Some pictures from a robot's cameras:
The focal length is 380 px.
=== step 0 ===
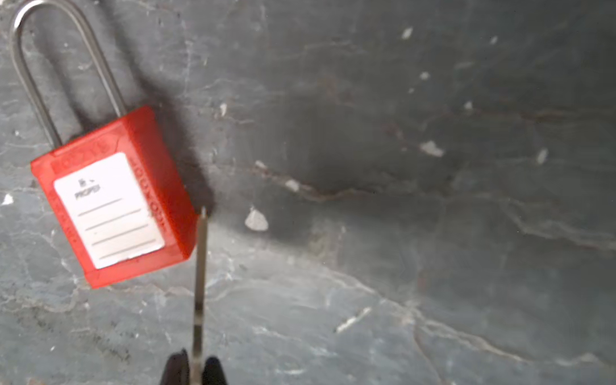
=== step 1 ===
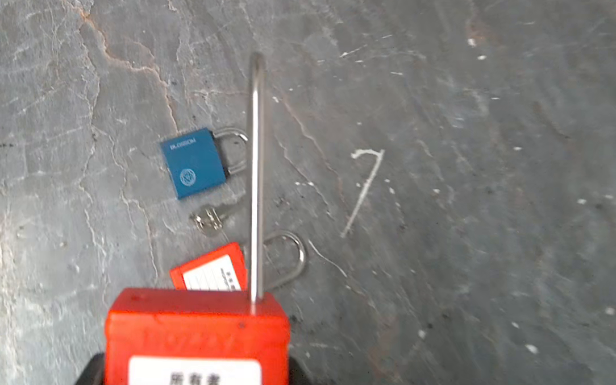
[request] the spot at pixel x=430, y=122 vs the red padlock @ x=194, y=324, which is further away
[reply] the spot at pixel x=430, y=122
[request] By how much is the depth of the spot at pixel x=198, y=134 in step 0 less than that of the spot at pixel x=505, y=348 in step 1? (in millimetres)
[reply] 198 mm
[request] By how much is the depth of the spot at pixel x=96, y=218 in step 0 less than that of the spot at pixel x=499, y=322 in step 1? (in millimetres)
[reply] 213 mm
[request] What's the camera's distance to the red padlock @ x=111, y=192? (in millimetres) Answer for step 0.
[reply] 104 mm
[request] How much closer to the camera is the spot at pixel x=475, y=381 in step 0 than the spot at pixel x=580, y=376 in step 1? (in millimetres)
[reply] 181 mm
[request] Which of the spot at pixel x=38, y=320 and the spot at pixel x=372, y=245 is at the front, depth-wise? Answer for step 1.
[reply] the spot at pixel x=38, y=320
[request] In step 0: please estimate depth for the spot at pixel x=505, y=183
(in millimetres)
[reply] 129 mm
